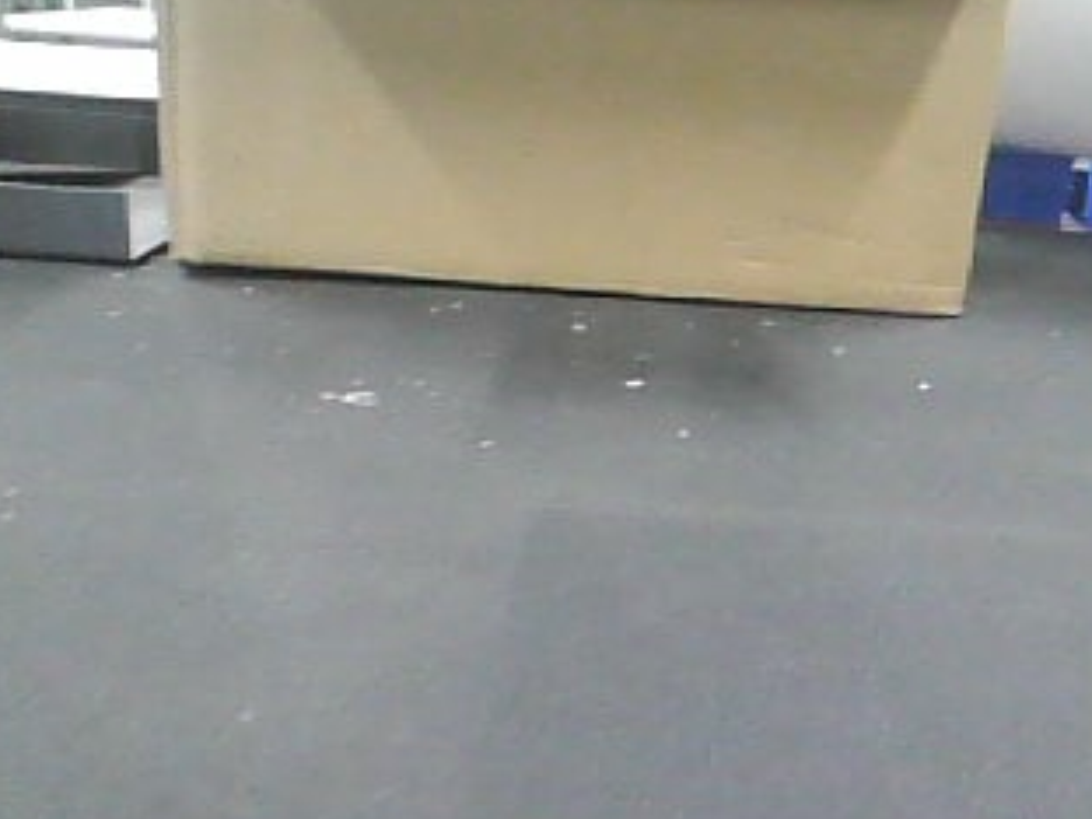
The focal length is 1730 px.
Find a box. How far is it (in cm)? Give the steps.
Pixel: (687, 71)
Edge pixels: (166, 82), (999, 82)
Size in the image = 999 - 166 = 833 px
True size ~ 42.7 cm
Distance = focal length * true size / size in the image = 1730 * 42.7 / 833 = 88.7 cm
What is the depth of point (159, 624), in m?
0.50
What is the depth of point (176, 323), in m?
0.82
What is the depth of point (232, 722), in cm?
44.8
